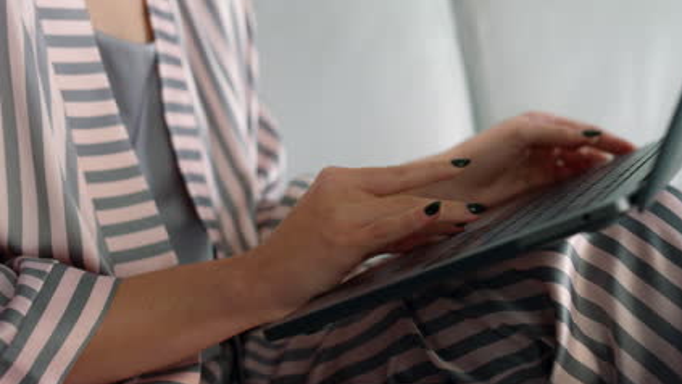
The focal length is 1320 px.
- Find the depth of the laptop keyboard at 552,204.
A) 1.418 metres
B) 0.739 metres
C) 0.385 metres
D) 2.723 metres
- B) 0.739 metres
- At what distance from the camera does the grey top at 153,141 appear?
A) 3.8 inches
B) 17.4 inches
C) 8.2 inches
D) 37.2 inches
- D) 37.2 inches
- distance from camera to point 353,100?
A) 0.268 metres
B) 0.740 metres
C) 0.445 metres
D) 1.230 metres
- D) 1.230 metres
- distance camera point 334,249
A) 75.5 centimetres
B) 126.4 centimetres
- A) 75.5 centimetres
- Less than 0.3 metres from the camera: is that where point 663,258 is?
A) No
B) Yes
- A) No
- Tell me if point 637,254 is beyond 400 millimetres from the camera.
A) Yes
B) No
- A) Yes
